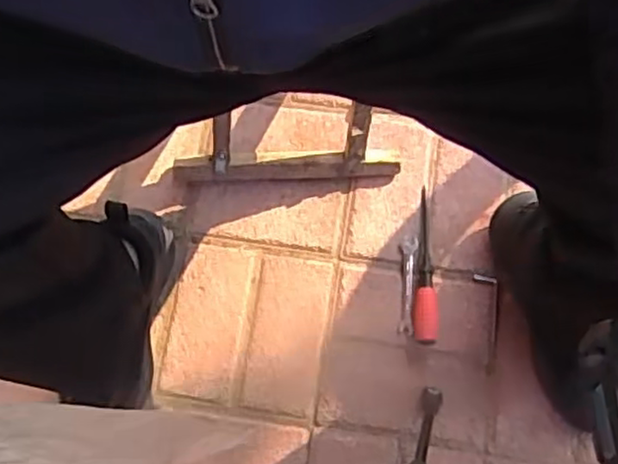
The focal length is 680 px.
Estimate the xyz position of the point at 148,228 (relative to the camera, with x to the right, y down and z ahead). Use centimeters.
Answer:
(-18.8, -0.5, 80.5)

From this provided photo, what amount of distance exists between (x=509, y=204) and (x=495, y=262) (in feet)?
0.24

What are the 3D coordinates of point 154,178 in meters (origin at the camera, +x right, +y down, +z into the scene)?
(-0.200, -0.070, 0.888)

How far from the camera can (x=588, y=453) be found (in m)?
0.78

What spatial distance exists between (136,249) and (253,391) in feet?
0.72

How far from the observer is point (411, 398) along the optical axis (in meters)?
0.81

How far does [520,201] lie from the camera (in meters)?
0.80

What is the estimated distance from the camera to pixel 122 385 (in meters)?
0.74

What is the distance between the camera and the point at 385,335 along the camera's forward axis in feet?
2.73

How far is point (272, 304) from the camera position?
84.5 centimetres

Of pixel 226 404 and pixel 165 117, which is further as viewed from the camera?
pixel 226 404

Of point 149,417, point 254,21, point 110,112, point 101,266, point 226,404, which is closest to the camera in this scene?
point 254,21

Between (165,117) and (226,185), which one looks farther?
(226,185)

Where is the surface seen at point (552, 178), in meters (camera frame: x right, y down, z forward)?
(0.150, -0.033, 0.418)

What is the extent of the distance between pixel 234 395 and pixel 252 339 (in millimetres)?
70

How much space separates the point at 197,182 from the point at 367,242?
0.23 meters

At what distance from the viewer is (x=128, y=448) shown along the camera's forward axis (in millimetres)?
408

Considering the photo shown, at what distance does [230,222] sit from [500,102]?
501mm

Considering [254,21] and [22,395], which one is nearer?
[254,21]

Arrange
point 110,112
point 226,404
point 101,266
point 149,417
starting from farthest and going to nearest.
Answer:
point 226,404, point 101,266, point 110,112, point 149,417

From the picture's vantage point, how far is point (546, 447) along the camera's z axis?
0.79 m

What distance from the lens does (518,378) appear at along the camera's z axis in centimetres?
80.9

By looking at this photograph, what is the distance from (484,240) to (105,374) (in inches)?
18.45
